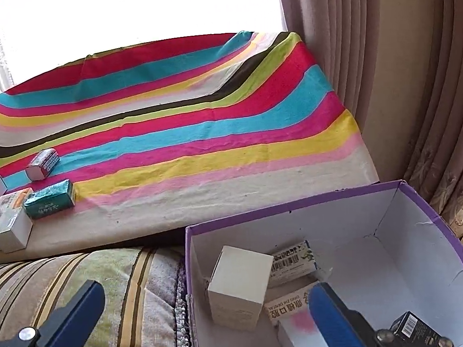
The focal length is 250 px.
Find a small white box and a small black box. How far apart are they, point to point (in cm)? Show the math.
Small white box: pixel (238, 283), depth ≈ 20.8 cm
Small black box: pixel (405, 327), depth ≈ 19.2 cm
Gap in the image plane ≈ 21.3 cm
Depth gap = 20.8 - 19.2 = 1.6 cm
Straight-line distance = √(gap in the image plane² + depth gap²) = √(21.3² + 1.6²) = 21.4 cm
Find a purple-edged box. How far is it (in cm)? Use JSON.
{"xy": [394, 258], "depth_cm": 28.9}
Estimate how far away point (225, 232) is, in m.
0.251
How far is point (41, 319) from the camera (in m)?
0.133
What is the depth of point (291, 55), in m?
0.388
